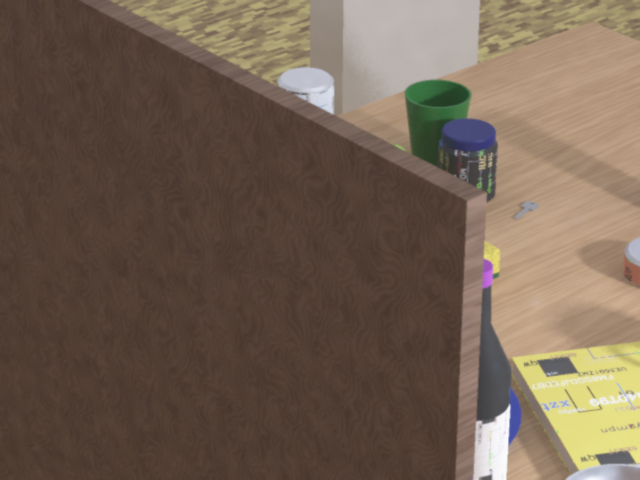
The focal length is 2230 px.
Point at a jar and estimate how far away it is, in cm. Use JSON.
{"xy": [470, 153], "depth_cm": 280.2}
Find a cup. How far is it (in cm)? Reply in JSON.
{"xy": [433, 114], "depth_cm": 286.8}
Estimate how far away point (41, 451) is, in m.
2.26
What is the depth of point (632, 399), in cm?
241.0
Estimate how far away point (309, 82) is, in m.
2.91
